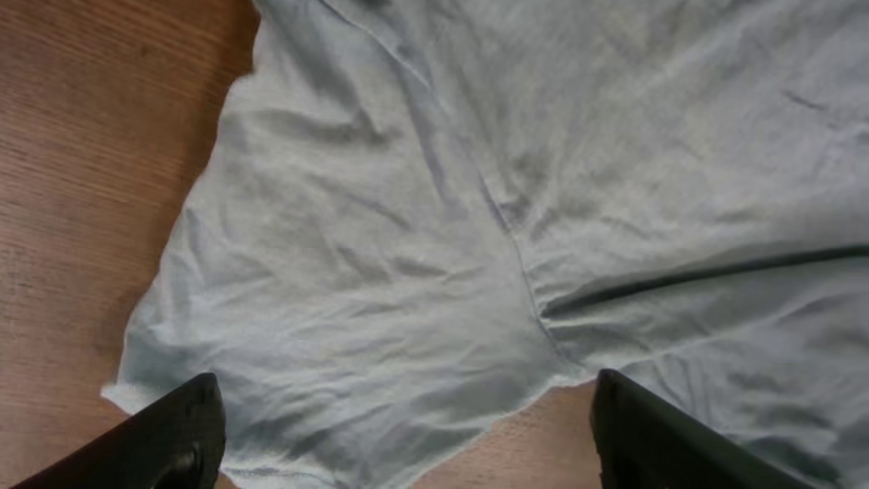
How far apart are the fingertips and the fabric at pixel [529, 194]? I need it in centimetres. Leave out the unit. 11.5
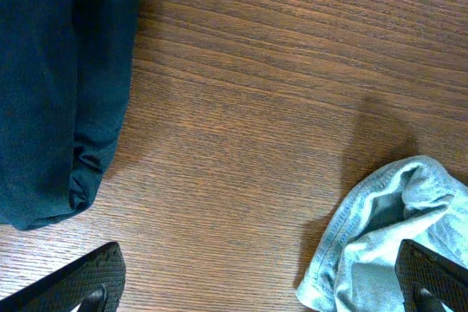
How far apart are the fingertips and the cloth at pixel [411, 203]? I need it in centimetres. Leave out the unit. 9.4
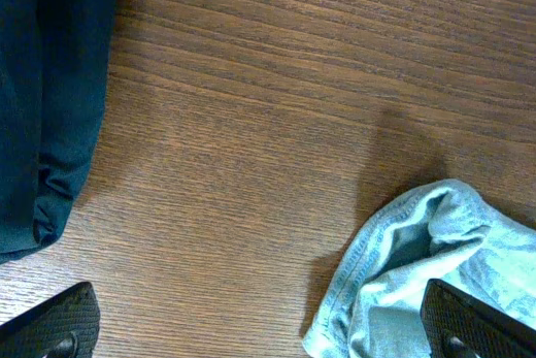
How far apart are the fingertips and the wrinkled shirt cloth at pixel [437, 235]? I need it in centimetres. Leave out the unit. 10.0
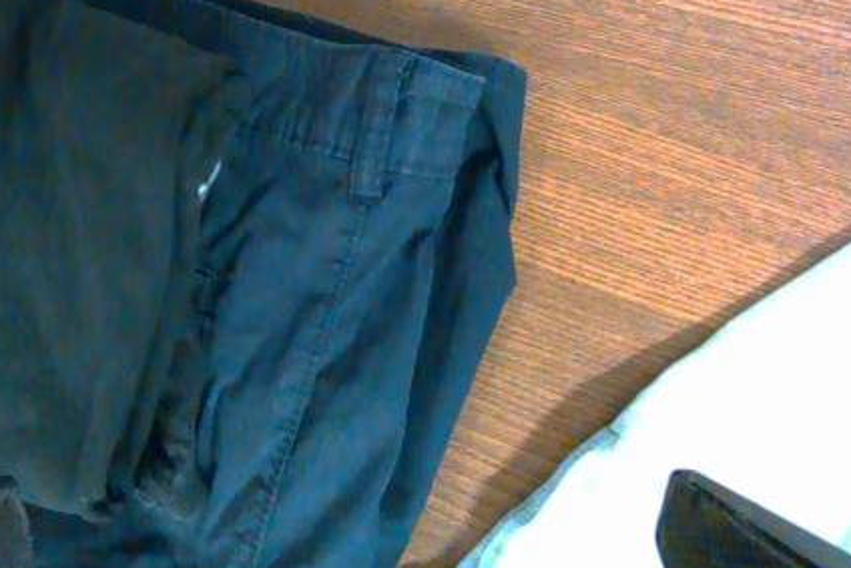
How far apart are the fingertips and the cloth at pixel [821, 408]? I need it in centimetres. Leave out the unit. 22.5
